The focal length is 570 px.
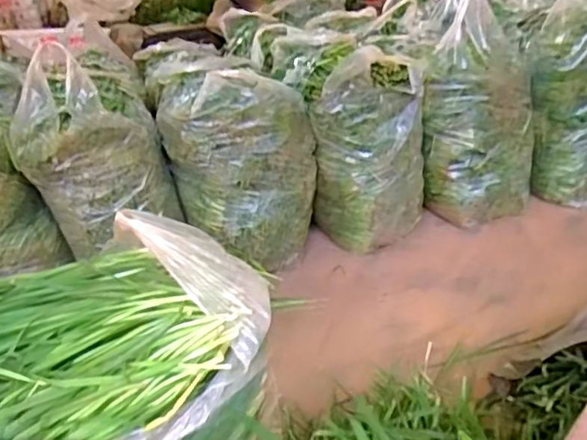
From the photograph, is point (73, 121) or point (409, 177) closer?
point (73, 121)

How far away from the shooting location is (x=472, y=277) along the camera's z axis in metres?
1.395

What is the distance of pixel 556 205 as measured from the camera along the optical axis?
5.419 ft

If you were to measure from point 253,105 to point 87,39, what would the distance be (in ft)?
3.216

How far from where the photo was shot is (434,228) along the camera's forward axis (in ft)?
5.289

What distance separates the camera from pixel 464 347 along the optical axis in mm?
1183

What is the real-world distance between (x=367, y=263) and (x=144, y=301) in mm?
995

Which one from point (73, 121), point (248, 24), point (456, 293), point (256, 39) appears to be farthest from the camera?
point (248, 24)

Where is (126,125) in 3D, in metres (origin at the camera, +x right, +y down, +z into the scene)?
(-0.387, -0.219, 1.307)

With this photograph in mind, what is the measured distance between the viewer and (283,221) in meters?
1.428

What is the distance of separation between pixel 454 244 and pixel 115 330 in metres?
1.141

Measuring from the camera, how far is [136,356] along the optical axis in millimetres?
512

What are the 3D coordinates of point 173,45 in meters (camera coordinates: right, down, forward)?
(-0.426, -0.620, 2.006)

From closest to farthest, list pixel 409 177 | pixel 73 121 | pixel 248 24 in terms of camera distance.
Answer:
pixel 73 121
pixel 409 177
pixel 248 24

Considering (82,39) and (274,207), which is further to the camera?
(82,39)

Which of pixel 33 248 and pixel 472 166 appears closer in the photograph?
pixel 33 248

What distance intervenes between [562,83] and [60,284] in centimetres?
137.2

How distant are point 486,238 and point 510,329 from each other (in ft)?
1.231

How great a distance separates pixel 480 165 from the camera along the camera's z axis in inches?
60.61

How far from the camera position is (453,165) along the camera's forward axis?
1.551 m

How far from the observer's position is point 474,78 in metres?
1.454

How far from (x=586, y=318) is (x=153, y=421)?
0.840 meters

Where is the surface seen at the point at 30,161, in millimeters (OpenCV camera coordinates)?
(-575, -128, 1229)
